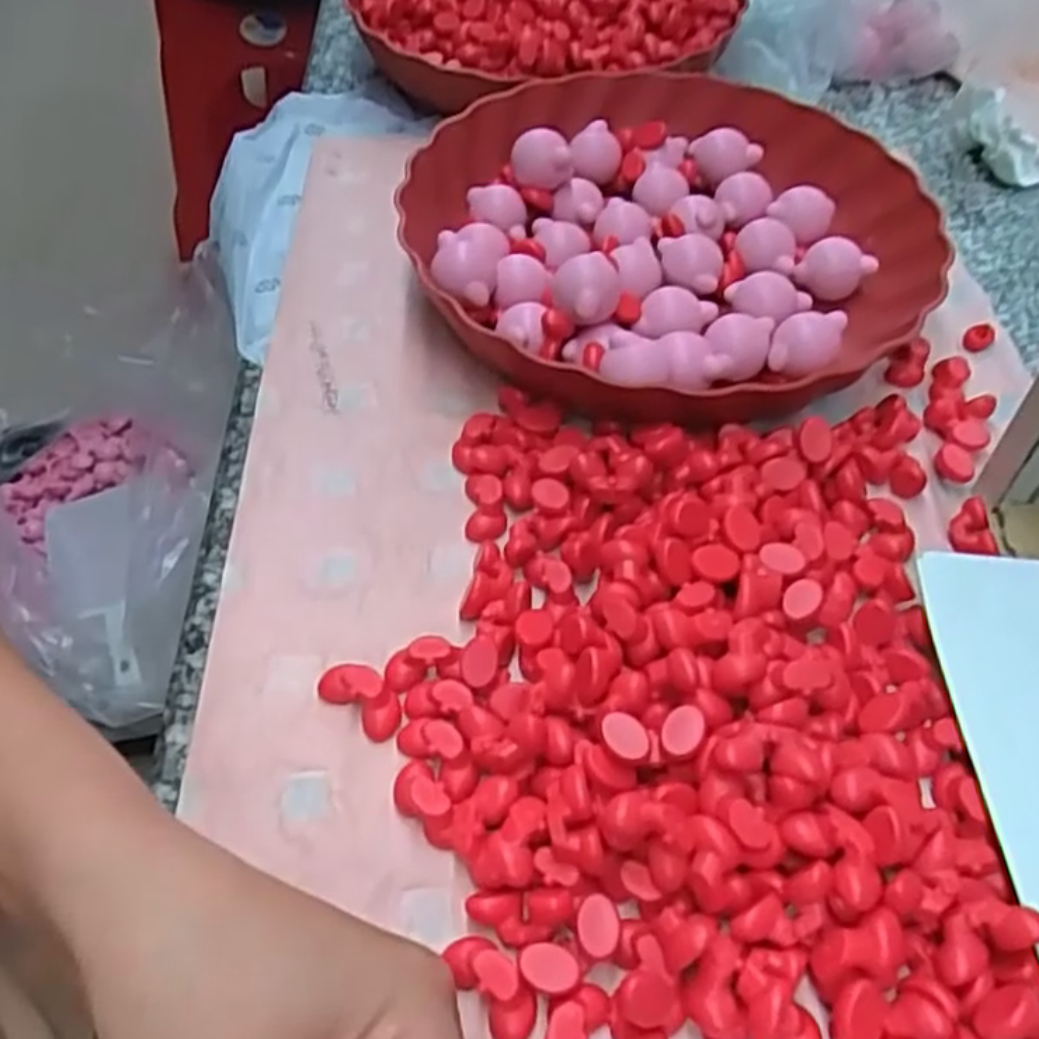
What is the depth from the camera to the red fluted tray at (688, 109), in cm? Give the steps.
Edge pixels: (402, 248), (954, 248)
True size across the line of sight ≈ 25.6 cm
Apparent size = 954 − 402 = 552 px
Focal length ≈ 950 px
Depth = focal length × true size ÷ apparent size = 950 × 25.6 ÷ 552 = 44.1 cm
